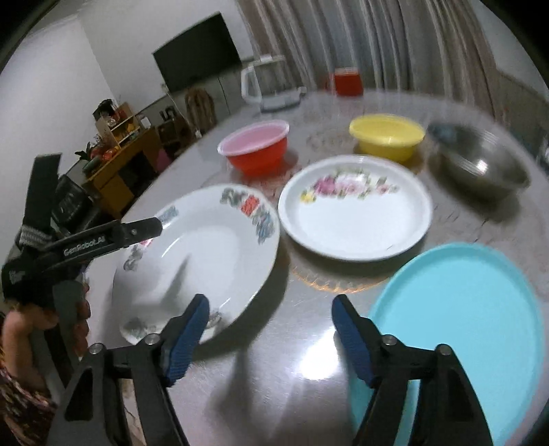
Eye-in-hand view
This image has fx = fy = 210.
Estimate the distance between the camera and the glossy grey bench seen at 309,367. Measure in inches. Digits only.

5.1

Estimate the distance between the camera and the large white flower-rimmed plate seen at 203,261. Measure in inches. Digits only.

8.7

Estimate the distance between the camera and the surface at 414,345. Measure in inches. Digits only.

4.3

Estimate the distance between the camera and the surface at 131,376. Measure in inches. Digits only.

2.4

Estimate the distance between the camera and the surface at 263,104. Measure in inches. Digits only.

21.3

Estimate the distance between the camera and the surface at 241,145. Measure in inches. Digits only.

13.5

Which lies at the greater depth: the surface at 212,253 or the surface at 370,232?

surface at 212,253

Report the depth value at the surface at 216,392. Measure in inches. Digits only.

5.2

